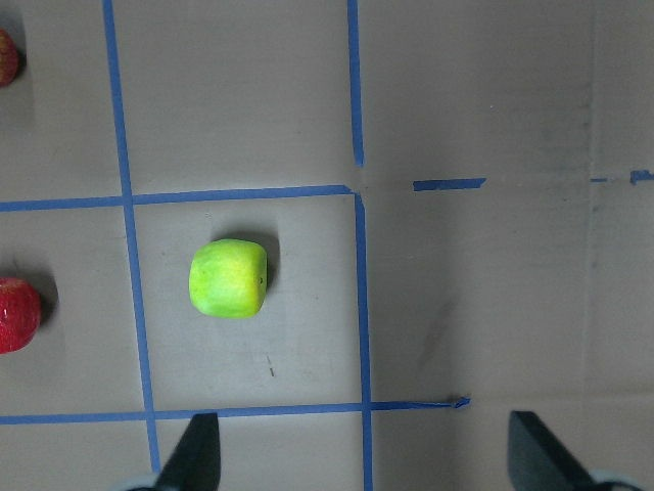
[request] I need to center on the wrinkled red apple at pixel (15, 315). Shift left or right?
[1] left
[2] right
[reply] 1
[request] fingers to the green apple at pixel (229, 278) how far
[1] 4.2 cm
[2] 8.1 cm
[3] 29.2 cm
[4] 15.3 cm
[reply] 3
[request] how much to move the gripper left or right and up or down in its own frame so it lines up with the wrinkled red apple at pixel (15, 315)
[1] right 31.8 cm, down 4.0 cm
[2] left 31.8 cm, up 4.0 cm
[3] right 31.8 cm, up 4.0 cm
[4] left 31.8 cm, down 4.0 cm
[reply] 4
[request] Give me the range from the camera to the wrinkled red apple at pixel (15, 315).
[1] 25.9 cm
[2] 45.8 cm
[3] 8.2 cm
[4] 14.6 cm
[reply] 2
